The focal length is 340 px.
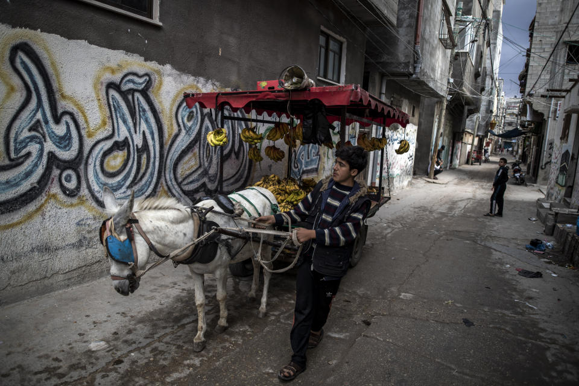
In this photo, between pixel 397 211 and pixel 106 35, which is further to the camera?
pixel 397 211

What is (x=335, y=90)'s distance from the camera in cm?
396

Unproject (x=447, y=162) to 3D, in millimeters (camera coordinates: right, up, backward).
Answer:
(13246, 2558, -28203)

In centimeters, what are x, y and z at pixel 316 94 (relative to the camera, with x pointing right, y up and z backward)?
(33, 120, -409)

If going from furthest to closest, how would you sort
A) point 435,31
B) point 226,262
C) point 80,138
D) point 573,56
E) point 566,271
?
point 573,56 → point 435,31 → point 566,271 → point 80,138 → point 226,262

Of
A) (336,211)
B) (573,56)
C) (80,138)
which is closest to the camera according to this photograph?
(336,211)

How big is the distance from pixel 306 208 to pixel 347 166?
23.9 inches

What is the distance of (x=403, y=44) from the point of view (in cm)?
1165

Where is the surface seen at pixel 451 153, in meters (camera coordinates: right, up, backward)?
(14.48, 3.53, -30.03)

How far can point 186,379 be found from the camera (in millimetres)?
2850

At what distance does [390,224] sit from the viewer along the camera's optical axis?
8.77m

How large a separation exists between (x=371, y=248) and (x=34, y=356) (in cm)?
539

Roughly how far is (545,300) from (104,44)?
6893 millimetres

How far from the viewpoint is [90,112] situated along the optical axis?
4.34 m

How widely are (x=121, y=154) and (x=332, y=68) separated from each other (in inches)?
270

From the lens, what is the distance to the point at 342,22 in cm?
958

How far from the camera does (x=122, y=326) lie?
11.8 ft

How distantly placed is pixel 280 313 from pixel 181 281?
161 cm

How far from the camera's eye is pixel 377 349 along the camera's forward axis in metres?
3.38

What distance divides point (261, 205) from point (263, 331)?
4.59ft

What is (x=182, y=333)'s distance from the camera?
3518 millimetres

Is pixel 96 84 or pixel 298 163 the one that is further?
pixel 298 163

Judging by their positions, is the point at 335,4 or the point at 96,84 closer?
the point at 96,84
